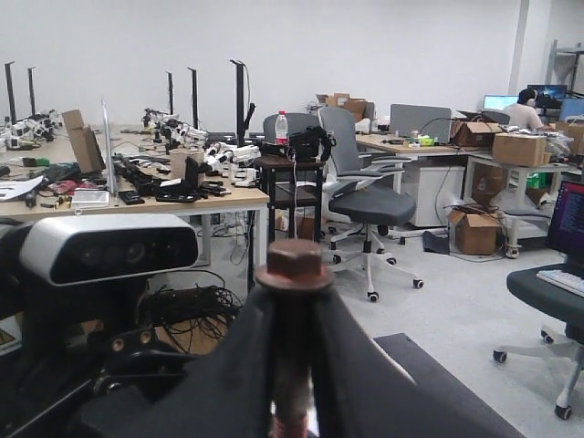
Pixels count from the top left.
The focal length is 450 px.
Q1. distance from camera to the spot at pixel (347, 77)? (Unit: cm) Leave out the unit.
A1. 450.6

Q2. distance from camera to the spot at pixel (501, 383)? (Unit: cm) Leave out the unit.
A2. 180.1

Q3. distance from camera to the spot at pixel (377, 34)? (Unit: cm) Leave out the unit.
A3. 449.0

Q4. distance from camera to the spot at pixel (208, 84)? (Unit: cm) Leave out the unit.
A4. 411.0

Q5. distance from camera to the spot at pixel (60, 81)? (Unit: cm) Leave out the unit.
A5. 371.4

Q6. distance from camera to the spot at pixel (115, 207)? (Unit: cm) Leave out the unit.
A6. 163.7

